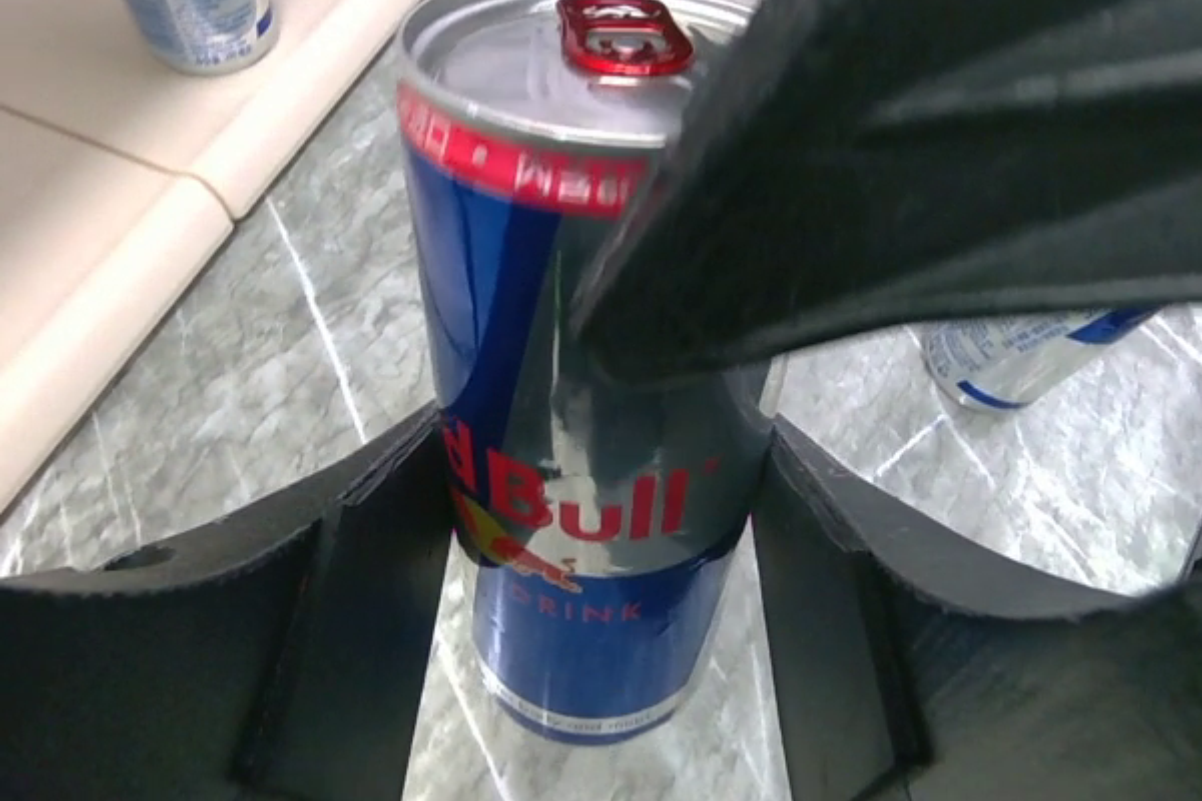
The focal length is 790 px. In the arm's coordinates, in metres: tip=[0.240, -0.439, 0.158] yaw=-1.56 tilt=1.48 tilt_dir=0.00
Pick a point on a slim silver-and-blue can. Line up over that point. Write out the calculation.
Slim silver-and-blue can: pixel (505, 345)
Going straight down, the gripper lands at: (607, 422)
Gap right in the image ≈ -0.020 m
Gap up in the image ≈ -0.020 m (measured in the arm's xy plane; from this camera angle, the point appears above the landing spot)
Image right, in the arm's axes = (cos(yaw), sin(yaw)) = (cos(-1.56), sin(-1.56)) = (0.011, -1.000)
Image up, in the arm's axes = (-sin(yaw), cos(yaw)) = (1.000, 0.011)
Move = gap right · image right + gap up · image up = -0.020 · (0.011, -1.000) + (-0.020) · (1.000, 0.011) = (-0.020, 0.020) m
Goal = tip + move = (0.240, -0.439) + (-0.020, 0.020) = (0.220, -0.419) m
Length of the move = √((-0.020)² + 0.020²) = 0.028 m
Lined up already (within 0.02 m)? 0.028 ≥ 0.02, so no
